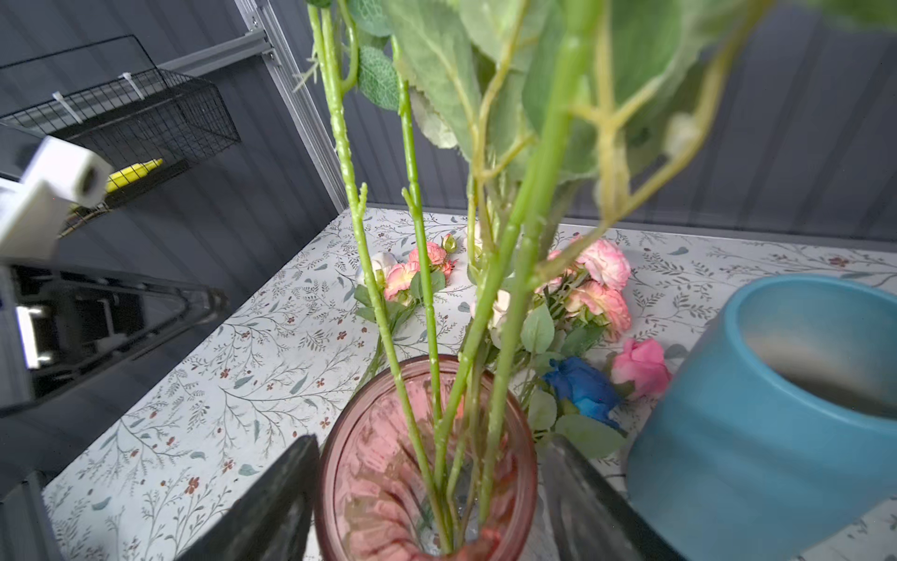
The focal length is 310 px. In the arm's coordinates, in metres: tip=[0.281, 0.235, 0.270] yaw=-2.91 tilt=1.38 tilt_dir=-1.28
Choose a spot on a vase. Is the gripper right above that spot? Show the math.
Vase: at (372, 505)
Going straight down, the gripper lands at: (475, 526)
Offset right in the picture ≈ -0.049 m
Offset up in the picture ≈ 0.011 m
Picture right, in the arm's axes = (cos(yaw), sin(yaw)) = (cos(-2.91), sin(-2.91)) = (-0.973, -0.230)
Picture up, in the arm's axes = (-sin(yaw), cos(yaw)) = (0.230, -0.973)
Move = offset right · picture right + offset up · picture up = -0.049 · (-0.973, -0.230) + 0.011 · (0.230, -0.973) = (0.050, 0.001) m
Target = tip + move = (0.281, 0.235) + (0.050, 0.001) = (0.331, 0.236) m
Length of the move = √(0.050² + 0.001²) = 0.050 m
Lined up (within 0.02 m)? 0.050 ≥ 0.02, so no
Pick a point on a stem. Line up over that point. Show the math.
Stem: at (571, 59)
Going straight down, the gripper lands at: (475, 526)
Offset right in the picture ≈ 0.047 m
Offset up in the picture ≈ 0.021 m
Picture right, in the arm's axes = (cos(yaw), sin(yaw)) = (cos(-2.91), sin(-2.91)) = (-0.973, -0.230)
Picture up, in the arm's axes = (-sin(yaw), cos(yaw)) = (0.230, -0.973)
Move = offset right · picture right + offset up · picture up = 0.047 · (-0.973, -0.230) + 0.021 · (0.230, -0.973) = (-0.041, -0.031) m
Target = tip + move = (0.281, 0.235) + (-0.041, -0.031) = (0.240, 0.204) m
Length of the move = √((-0.041)² + (-0.031)²) = 0.051 m
Lined up before moving (within 0.02 m)? 0.051 ≥ 0.02, so no
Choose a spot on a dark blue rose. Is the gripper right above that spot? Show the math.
Dark blue rose: at (577, 382)
Going straight down, the gripper lands at: (475, 526)
Offset right in the picture ≈ 0.085 m
Offset up in the picture ≈ 0.131 m
Picture right, in the arm's axes = (cos(yaw), sin(yaw)) = (cos(-2.91), sin(-2.91)) = (-0.973, -0.230)
Picture up, in the arm's axes = (-sin(yaw), cos(yaw)) = (0.230, -0.973)
Move = offset right · picture right + offset up · picture up = 0.085 · (-0.973, -0.230) + 0.131 · (0.230, -0.973) = (-0.053, -0.147) m
Target = tip + move = (0.281, 0.235) + (-0.053, -0.147) = (0.228, 0.088) m
Length of the move = √((-0.053)² + (-0.147)²) = 0.156 m
Lined up (within 0.02 m)? 0.156 ≥ 0.02, so no
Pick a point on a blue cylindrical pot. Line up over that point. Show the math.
Blue cylindrical pot: at (764, 458)
Going straight down, the gripper lands at: (475, 526)
Offset right in the picture ≈ 0.127 m
Offset up in the picture ≈ 0.020 m
Picture right, in the arm's axes = (cos(yaw), sin(yaw)) = (cos(-2.91), sin(-2.91)) = (-0.973, -0.230)
Picture up, in the arm's axes = (-sin(yaw), cos(yaw)) = (0.230, -0.973)
Move = offset right · picture right + offset up · picture up = 0.127 · (-0.973, -0.230) + 0.020 · (0.230, -0.973) = (-0.119, -0.049) m
Target = tip + move = (0.281, 0.235) + (-0.119, -0.049) = (0.162, 0.186) m
Length of the move = √((-0.119)² + (-0.049)²) = 0.129 m
Lined up before moving (within 0.02 m)? 0.129 ≥ 0.02, so no
